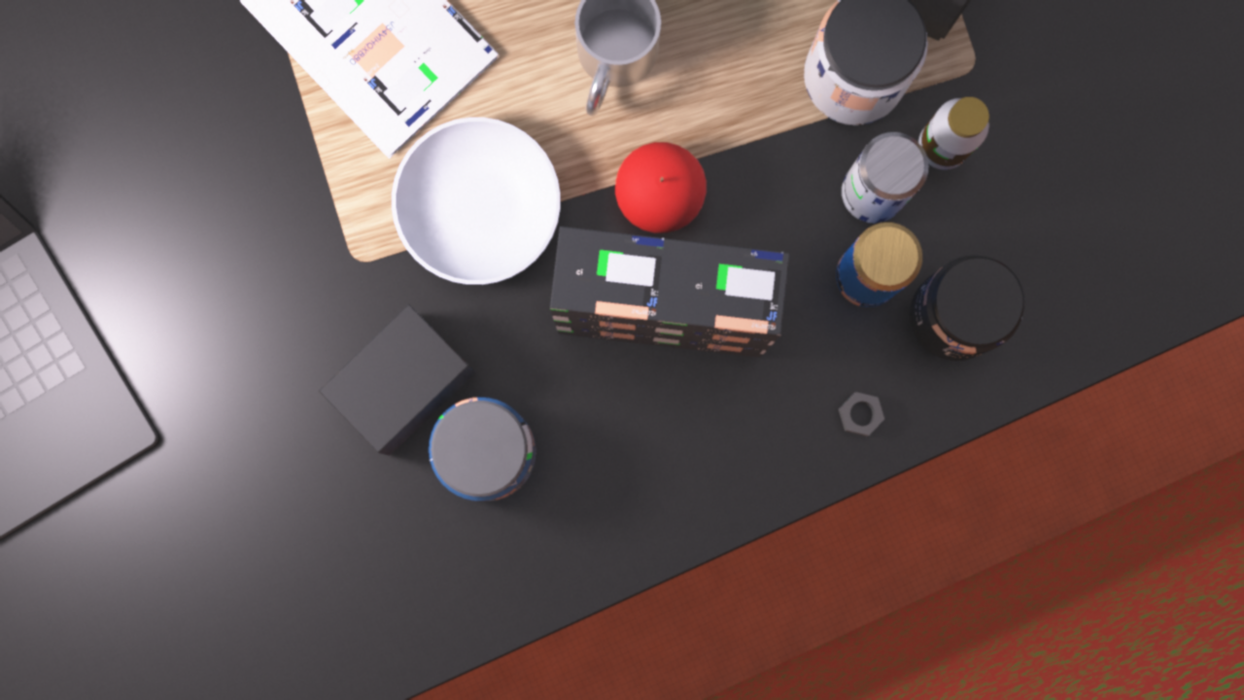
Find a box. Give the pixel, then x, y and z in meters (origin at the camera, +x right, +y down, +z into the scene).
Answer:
[668, 292], at (0.033, -0.042, 1.480)

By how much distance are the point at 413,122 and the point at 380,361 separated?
21.6 centimetres

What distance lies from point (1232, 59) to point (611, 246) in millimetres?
596

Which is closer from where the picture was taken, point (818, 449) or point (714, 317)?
point (714, 317)

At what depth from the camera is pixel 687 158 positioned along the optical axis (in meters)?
1.650

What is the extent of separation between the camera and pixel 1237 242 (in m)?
1.706

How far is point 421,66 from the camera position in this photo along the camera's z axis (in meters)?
1.702

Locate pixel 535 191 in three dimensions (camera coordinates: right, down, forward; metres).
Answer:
(-0.072, -0.132, 1.694)

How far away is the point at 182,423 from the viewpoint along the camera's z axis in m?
1.692

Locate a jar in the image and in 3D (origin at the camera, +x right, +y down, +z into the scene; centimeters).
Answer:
(482, 449), at (-10.8, 7.7, 159.1)

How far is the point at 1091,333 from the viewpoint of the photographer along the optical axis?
1700mm

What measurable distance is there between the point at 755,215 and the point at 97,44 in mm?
570

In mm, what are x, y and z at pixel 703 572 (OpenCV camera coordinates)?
(101, 276, 2540)

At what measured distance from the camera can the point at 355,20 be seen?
1.705 meters

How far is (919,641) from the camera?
214.3cm

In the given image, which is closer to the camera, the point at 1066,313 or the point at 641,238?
the point at 641,238

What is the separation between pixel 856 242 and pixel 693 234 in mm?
179

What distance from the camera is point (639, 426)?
66.65 inches

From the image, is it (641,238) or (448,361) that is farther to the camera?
(448,361)
